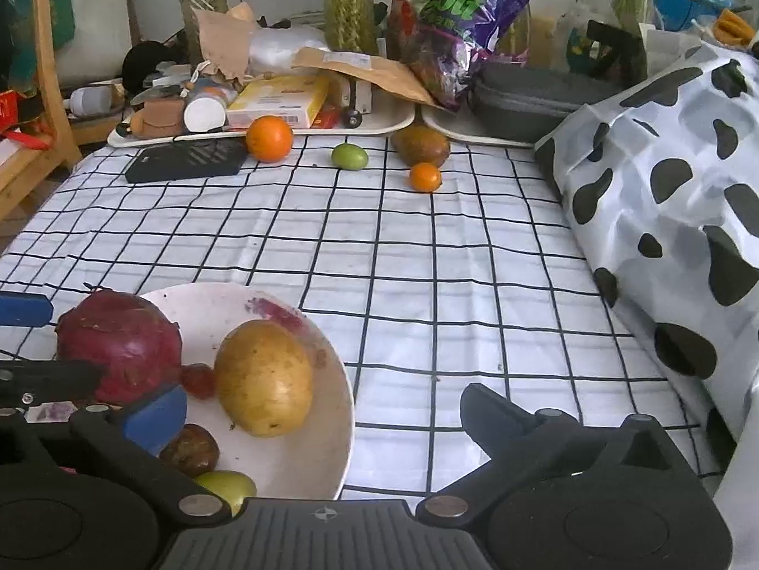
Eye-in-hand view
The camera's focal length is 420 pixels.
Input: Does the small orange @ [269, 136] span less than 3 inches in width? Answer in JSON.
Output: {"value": true}
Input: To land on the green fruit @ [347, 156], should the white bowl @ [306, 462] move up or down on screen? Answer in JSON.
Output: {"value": "up"}
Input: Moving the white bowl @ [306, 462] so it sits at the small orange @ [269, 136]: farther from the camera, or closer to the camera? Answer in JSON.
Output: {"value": "farther"}
